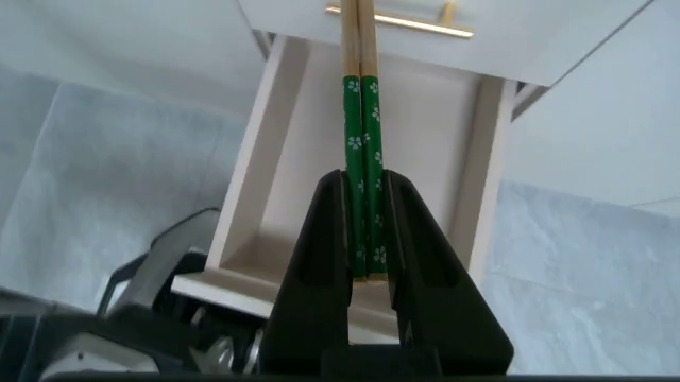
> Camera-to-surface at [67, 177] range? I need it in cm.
105.6
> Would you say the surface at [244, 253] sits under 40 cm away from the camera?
no
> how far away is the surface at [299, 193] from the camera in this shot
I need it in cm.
62.9
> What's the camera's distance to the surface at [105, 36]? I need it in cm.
56.9
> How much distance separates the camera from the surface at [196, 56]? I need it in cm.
56.4
